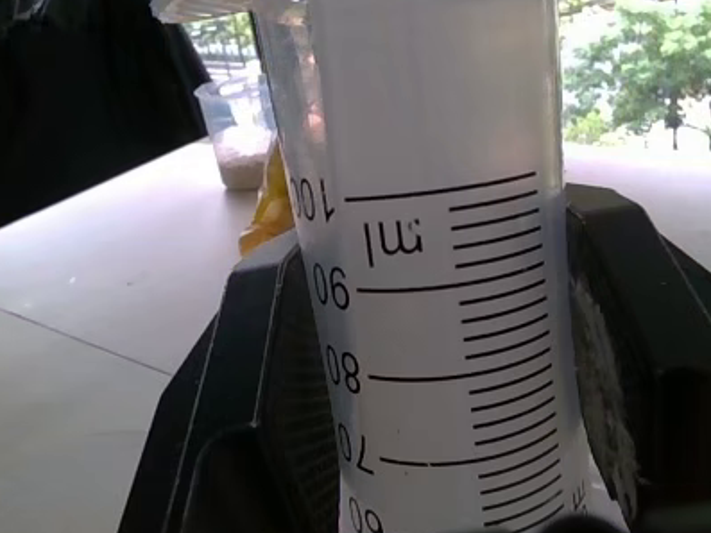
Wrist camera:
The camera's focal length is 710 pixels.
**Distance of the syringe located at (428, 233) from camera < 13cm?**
yes

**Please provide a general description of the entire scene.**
A black gripper holds a translucent cylindrical container, resembling a large syringe, with black graduation marks and upside-down numerals. Behind it is a pale, light-coloured surface with a clear plastic cup and a yellow-orange object. Green trees are visible in the bright background.

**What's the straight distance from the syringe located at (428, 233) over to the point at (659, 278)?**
2.4cm

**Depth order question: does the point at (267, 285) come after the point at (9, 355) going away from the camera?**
no

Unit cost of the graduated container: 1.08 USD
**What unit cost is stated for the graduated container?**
The stated unit cost is 1.08 USD.

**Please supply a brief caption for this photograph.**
Gripper holding a graduated translucent cylinder

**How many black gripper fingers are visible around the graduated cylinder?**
Two fingers

